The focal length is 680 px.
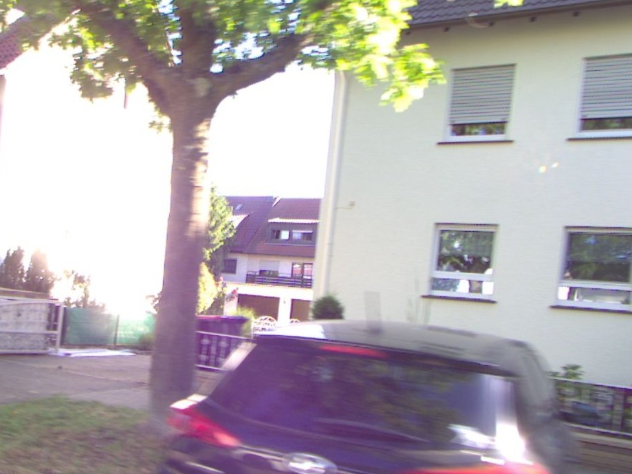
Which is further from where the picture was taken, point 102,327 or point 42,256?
point 42,256

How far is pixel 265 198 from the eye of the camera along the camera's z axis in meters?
65.8

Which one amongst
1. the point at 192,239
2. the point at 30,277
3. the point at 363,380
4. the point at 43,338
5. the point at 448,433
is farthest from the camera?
the point at 30,277

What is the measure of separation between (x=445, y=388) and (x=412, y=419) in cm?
17

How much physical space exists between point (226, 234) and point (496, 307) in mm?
47479

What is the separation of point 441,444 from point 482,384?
0.41 metres

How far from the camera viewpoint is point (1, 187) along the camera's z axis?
58.2ft

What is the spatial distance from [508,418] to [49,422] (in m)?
4.82

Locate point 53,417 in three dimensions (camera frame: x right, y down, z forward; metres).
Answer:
(-2.55, 1.69, 6.18)

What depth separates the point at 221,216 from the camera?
56.8 metres

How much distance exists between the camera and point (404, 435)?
8.50 feet

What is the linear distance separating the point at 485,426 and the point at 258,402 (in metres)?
0.90

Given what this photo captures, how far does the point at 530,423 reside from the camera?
2.86 metres

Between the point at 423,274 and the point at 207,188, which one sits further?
the point at 423,274

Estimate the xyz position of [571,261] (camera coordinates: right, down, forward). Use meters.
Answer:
(4.28, 0.45, 12.73)

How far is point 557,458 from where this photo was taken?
10.3 ft

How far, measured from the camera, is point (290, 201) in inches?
2540

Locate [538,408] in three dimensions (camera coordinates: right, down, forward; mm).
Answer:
(1066, 811, 3495)

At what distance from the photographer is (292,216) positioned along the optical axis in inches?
2455

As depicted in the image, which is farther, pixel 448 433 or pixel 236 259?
pixel 236 259

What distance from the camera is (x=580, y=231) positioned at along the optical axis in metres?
12.7

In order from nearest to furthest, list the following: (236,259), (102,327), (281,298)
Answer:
(102,327) → (281,298) → (236,259)

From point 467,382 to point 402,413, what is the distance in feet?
0.96
